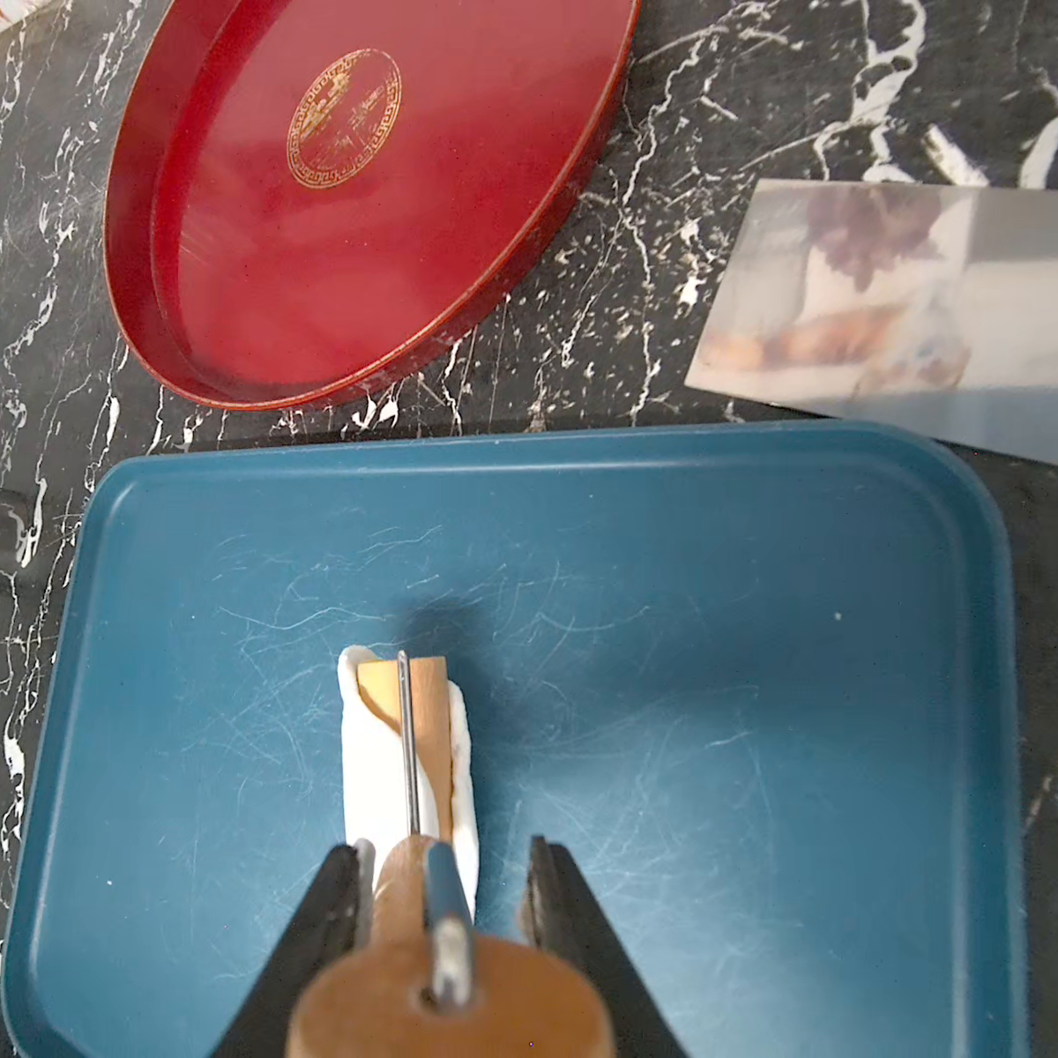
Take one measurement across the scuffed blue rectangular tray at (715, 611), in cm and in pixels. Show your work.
True size ≈ 38.8 cm
Edges: (42, 740), (1017, 740)
Size in the image = 1017 - 42 = 975 px
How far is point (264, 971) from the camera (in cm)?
6.4
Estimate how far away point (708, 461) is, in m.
0.191
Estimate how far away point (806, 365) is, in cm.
18.6
